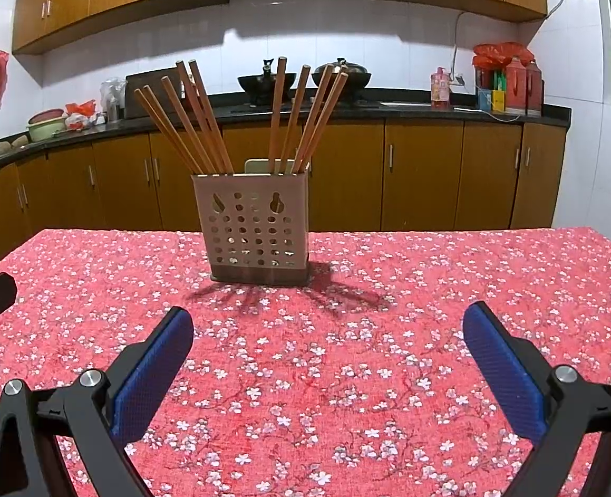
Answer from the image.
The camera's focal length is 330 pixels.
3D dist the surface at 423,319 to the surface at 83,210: 185.3 centimeters
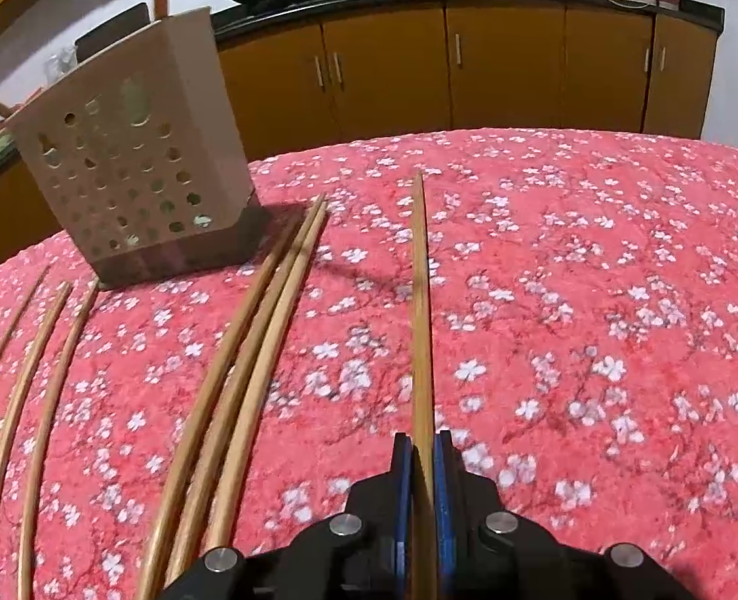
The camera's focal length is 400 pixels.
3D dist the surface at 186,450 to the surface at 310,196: 18.1 centimeters
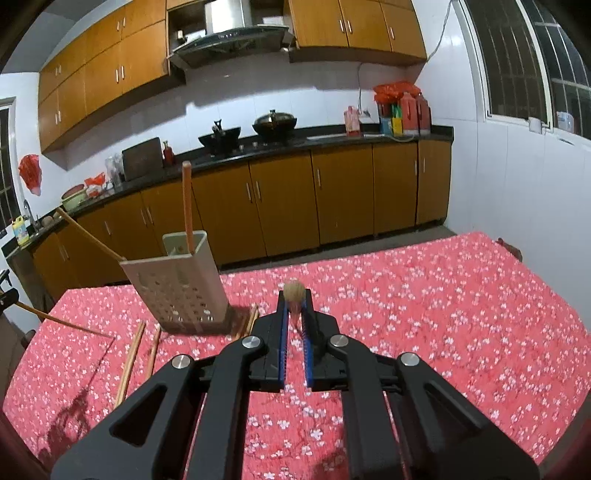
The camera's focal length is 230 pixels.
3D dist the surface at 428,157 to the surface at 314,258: 112.1 centimeters
